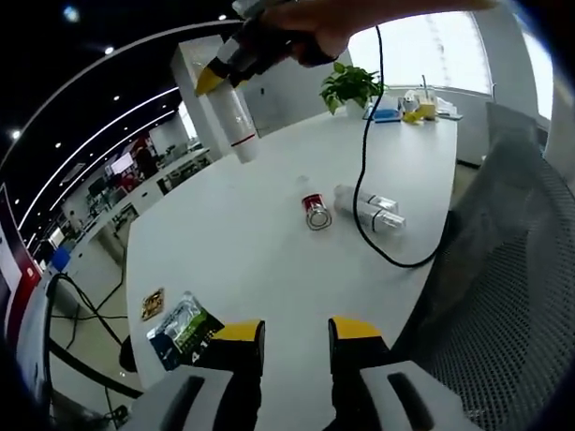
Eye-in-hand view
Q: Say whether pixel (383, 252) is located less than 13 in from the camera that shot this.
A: yes
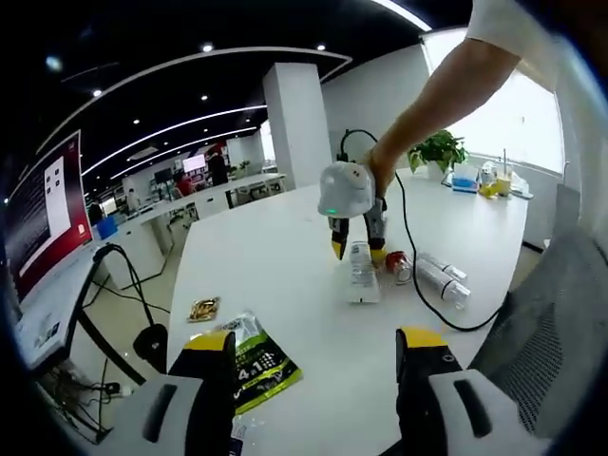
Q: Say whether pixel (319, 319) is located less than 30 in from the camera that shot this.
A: yes
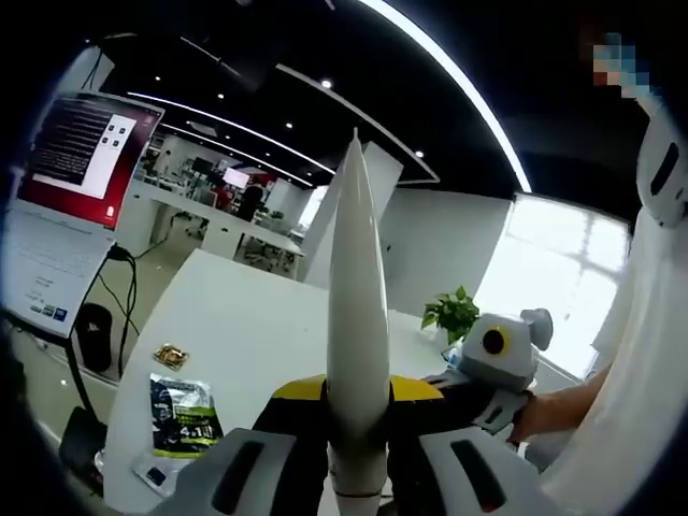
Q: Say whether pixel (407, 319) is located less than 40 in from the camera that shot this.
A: no
